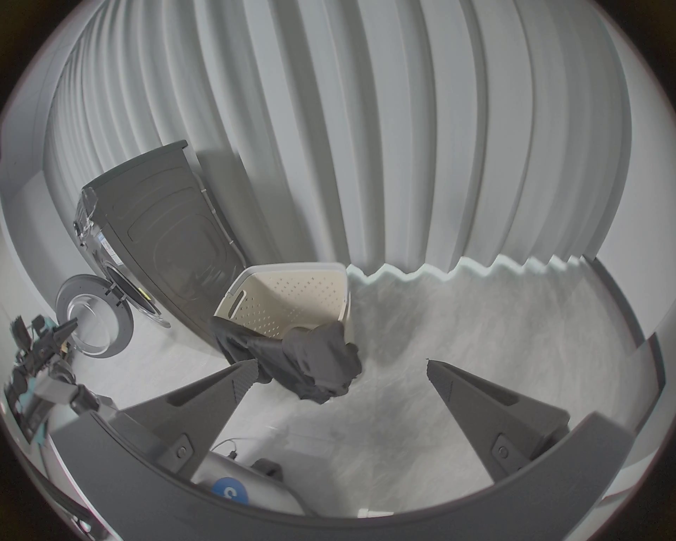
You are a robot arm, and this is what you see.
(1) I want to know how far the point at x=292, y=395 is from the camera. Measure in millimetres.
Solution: 589 mm.
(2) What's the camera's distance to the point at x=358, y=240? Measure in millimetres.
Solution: 829 mm.
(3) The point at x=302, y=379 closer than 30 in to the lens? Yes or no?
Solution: Yes.
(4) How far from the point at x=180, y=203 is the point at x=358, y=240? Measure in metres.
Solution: 0.732 m.
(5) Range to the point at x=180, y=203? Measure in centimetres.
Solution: 48.7 cm.
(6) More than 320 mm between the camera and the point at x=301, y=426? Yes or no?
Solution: Yes.
